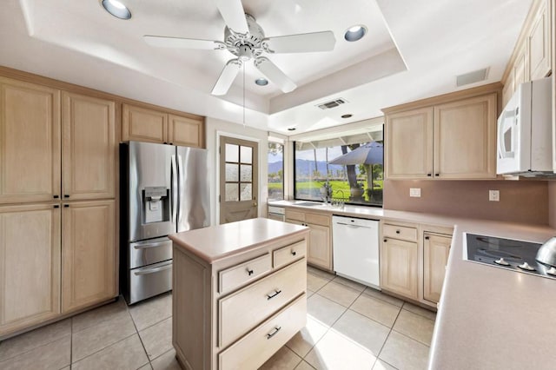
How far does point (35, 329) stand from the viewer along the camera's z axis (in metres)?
1.90

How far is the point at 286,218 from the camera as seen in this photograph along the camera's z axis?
353 centimetres

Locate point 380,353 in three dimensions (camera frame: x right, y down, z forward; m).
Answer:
(0.84, 1.38, 1.67)

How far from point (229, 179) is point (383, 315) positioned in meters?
2.72

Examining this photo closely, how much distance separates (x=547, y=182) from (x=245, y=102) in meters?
3.35

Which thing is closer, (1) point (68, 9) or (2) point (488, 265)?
(2) point (488, 265)

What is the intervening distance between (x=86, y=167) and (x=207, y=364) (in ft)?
7.32

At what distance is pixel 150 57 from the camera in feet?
6.22

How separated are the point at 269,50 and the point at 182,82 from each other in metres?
1.13

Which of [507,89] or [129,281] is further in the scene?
[129,281]

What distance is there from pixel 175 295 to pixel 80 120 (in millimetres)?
2043

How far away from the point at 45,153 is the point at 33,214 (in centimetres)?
58

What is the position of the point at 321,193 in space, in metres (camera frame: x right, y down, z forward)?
(0.82, 0.16, 3.87)

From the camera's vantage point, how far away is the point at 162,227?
2420mm

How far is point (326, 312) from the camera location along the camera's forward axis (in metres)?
2.18

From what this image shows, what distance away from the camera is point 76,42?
1.52m

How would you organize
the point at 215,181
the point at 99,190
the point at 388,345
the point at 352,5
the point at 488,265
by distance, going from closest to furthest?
the point at 488,265 → the point at 352,5 → the point at 388,345 → the point at 99,190 → the point at 215,181

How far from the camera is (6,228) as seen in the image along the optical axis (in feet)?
5.77

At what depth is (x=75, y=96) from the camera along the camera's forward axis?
2064mm

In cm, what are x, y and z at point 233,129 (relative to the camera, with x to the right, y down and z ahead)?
(-75, -93, 342)

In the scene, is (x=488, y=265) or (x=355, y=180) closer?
(x=488, y=265)

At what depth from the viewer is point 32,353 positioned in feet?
5.42

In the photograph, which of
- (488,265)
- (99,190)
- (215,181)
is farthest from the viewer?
(215,181)
